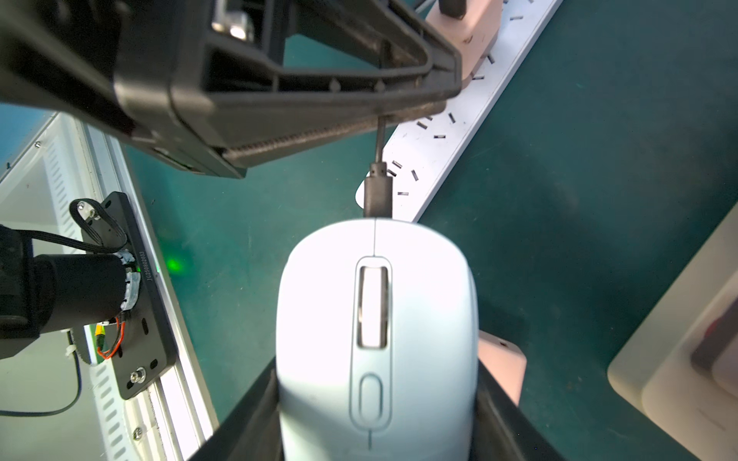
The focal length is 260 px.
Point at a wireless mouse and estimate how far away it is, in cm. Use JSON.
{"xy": [378, 339], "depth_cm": 6.7}
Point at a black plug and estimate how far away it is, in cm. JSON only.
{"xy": [378, 192], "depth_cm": 9.0}
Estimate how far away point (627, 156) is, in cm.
15.9
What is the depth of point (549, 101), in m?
0.177
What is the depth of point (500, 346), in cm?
14.5
